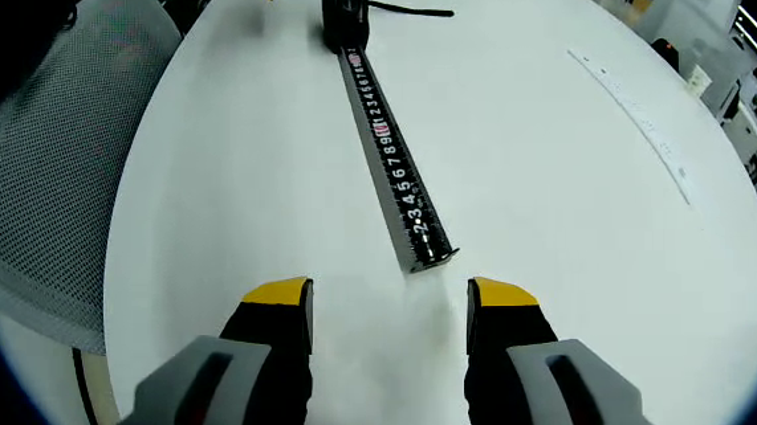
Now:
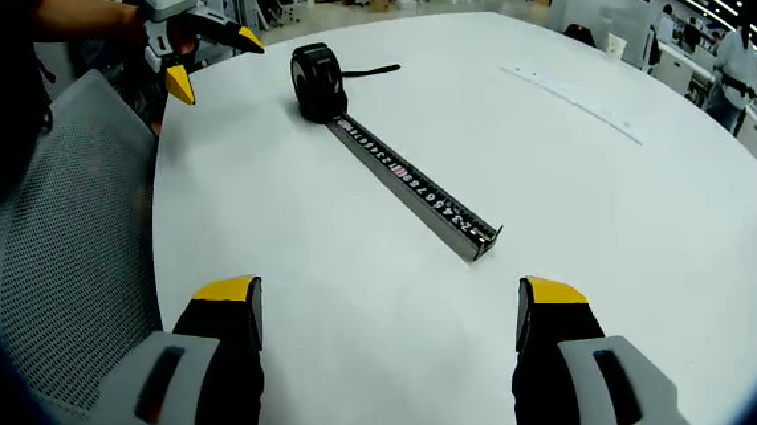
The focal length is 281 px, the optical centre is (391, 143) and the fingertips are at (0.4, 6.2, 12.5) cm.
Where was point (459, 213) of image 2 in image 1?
[421, 207]
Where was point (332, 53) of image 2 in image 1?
out of view
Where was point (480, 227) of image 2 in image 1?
[437, 236]
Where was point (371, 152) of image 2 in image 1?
[363, 98]
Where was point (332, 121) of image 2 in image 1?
[343, 52]
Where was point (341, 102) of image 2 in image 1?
[362, 34]
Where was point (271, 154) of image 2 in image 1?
[271, 73]
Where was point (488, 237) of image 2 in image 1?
[440, 252]
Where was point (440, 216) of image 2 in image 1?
[396, 203]
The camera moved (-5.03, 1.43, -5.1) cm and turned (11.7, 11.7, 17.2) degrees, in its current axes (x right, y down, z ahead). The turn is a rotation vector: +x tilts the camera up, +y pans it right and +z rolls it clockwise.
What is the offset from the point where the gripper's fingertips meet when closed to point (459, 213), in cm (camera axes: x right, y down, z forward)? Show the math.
Same point in image 1: (421, 207)
Lens distortion: small
Without the rotation = (421, 207) rotated by (-11.7, -11.7, -17.2) degrees = (392, 266)
Disparity in x = 392 - 459 = -67 px
Pixels from centre = 392 - 391 = 1 px
Depth = (focal length * move right - pixels from centre * move ahead) / disparity = (281 * (-5.03) - 1 * (-5.1)) / (-67) = (-1413.43 - (-5.1)) / (-67) = -1408.33 / (-67) = 21.0 cm
Right of the camera ~ 5.3 cm
Down from the camera ~ 5.5 cm
Offset = (right, down, depth) - fingertips = (5.3, 5.5, 21.0) - (0.4, 6.2, 12.5) = (4.9, -0.7, 8.5) cm
Between the fingers? no
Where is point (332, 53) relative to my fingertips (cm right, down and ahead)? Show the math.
Same point in image 1: out of view, so can't triangulate
Depth by eye ~ 30.2 cm
Right of the camera ~ -6.7 cm
Down from the camera ~ -10.2 cm
Offset = (right, down, depth) - fingertips = (-6.7, -10.2, 30.2) - (0.4, 6.2, 12.5) = (-7.1, -16.4, 17.7) cm
Between the fingers? no
